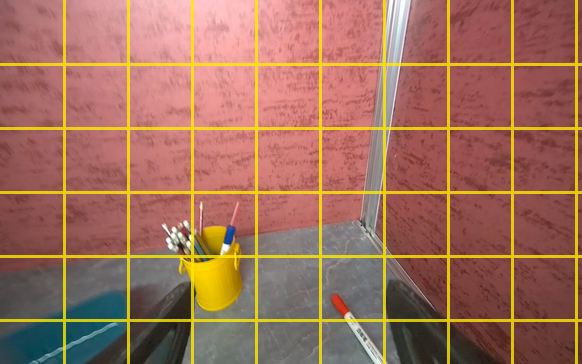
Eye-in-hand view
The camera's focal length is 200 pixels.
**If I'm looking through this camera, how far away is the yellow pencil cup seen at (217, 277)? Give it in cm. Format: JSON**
{"estimate_cm": 36.3}

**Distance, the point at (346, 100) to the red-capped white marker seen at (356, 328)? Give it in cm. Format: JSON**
{"estimate_cm": 43.4}

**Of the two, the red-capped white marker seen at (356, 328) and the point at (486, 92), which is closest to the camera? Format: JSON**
{"estimate": "point at (486, 92)"}

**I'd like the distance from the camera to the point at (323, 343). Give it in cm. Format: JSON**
{"estimate_cm": 33.4}

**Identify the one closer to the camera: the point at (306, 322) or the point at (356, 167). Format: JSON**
{"estimate": "point at (306, 322)"}

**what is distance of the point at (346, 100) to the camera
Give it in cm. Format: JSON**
{"estimate_cm": 49.0}

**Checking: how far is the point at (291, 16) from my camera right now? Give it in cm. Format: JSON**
{"estimate_cm": 40.0}

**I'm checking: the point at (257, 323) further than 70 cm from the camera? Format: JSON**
{"estimate": false}

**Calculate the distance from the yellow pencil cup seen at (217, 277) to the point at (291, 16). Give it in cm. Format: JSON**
{"estimate_cm": 47.9}

